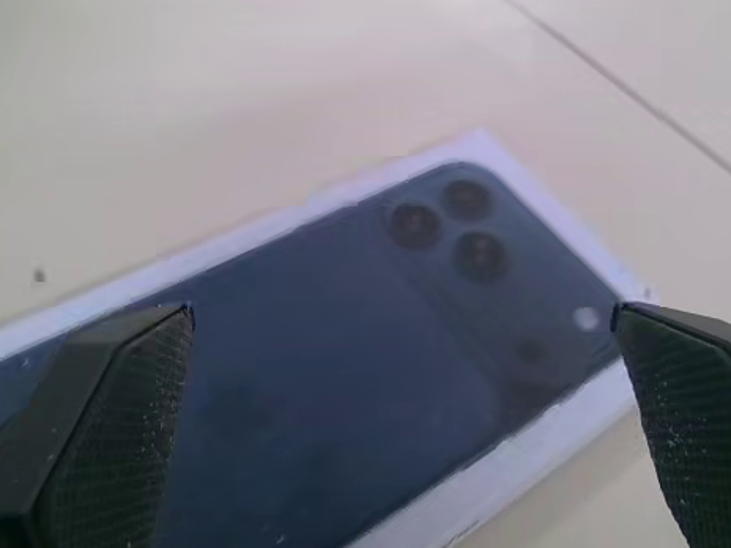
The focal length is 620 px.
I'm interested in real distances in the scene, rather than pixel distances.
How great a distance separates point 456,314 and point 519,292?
22 mm

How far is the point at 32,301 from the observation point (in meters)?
0.178

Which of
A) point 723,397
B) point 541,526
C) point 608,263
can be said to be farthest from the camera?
point 608,263

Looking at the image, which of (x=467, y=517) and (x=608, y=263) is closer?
(x=467, y=517)

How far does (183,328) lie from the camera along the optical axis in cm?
9.7

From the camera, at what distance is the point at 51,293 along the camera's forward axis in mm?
180

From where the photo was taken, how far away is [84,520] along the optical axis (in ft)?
0.201

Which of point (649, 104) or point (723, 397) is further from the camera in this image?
point (649, 104)

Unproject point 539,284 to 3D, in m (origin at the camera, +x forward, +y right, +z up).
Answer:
(0.185, 0.051, -0.003)

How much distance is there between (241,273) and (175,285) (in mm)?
19

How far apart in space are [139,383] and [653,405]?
0.238 ft

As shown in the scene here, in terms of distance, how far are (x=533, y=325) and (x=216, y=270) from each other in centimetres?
9.2

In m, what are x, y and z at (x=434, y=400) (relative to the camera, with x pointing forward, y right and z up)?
(0.158, 0.017, -0.032)

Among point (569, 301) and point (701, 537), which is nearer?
point (701, 537)

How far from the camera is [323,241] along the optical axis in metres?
0.187

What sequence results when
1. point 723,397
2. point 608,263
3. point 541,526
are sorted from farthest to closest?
point 608,263, point 541,526, point 723,397

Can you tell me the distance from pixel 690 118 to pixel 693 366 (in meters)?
0.219

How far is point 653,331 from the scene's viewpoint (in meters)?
0.092

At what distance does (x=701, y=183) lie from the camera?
0.239 metres

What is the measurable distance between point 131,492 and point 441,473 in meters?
0.092

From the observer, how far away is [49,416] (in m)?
0.063

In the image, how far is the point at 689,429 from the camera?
0.082 m

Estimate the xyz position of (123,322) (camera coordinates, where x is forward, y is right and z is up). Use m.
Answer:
(0.084, -0.033, -0.007)
